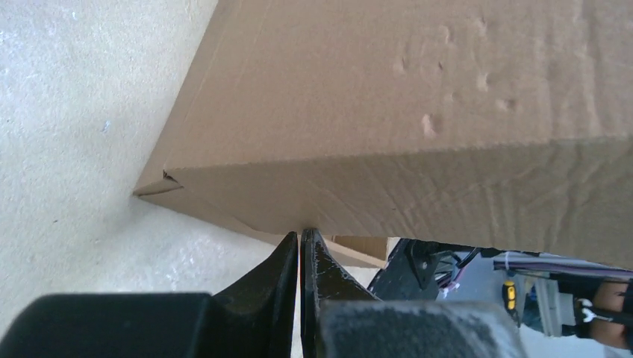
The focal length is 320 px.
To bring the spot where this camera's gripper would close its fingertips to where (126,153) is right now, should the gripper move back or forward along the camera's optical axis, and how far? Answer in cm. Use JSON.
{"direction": "forward", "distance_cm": 3.0}

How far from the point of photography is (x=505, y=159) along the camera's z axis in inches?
2.92

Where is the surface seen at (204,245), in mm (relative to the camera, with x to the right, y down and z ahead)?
(-76, 42, 208)

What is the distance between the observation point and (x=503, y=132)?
7.2 centimetres

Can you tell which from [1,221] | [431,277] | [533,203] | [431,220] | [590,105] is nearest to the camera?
[590,105]

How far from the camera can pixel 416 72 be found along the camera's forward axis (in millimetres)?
91

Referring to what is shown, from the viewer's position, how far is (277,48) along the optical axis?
13.4 centimetres

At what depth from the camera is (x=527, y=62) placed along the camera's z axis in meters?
0.077

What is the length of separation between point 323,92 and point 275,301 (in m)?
0.067

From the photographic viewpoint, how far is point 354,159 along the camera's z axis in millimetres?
89

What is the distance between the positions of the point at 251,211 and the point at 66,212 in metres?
0.094

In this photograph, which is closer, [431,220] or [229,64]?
[431,220]

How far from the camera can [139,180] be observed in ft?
0.582

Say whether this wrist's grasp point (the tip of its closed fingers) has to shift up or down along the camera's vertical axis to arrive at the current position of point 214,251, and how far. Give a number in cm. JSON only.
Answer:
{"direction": "down", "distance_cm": 2.2}

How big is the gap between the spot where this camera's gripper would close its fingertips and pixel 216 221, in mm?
83

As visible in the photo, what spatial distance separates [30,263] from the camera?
5.64 inches

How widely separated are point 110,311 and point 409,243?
422mm

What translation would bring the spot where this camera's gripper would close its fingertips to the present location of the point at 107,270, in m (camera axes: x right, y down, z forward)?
(-0.104, 0.022, 0.017)

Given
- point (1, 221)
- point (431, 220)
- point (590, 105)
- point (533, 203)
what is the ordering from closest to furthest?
point (590, 105), point (533, 203), point (431, 220), point (1, 221)

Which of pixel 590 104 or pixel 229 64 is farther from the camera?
pixel 229 64

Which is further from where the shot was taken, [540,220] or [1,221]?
[1,221]

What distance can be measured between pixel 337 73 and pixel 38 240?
15.4cm

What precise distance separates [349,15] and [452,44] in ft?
0.151

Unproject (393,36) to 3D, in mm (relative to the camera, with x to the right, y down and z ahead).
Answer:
(23, -46, 102)

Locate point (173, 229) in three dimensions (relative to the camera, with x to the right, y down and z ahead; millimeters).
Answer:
(-90, 29, 194)

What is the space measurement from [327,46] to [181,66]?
132 mm

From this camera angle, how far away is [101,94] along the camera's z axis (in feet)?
0.561
